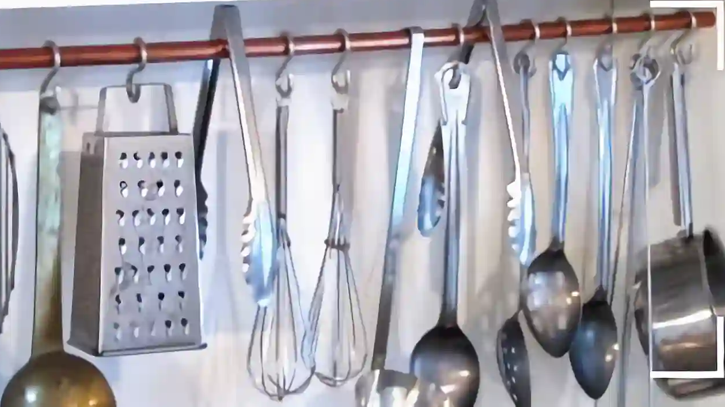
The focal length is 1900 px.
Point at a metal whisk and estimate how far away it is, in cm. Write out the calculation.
Pixel: (284, 306)
Edge pixels: (277, 398), (287, 34)
Span in pixels = sqrt((287 - 277)**2 + (398 - 34)**2) = 364 px
Real span ~ 34.4 cm
Distance = focal length * real span / span in pixels = 1900 * 34.4 / 364 = 179.6 cm
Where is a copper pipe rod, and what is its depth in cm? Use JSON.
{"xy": [210, 50], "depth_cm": 161.8}
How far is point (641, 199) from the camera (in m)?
2.020
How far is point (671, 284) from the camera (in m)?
1.973
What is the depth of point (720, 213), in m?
2.022
